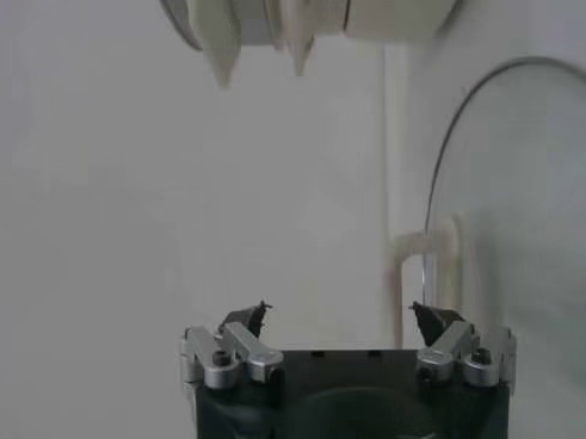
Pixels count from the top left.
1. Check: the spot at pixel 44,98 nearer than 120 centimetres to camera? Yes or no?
yes
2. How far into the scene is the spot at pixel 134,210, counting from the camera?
58.4 centimetres
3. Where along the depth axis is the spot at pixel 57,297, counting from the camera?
57.9 centimetres
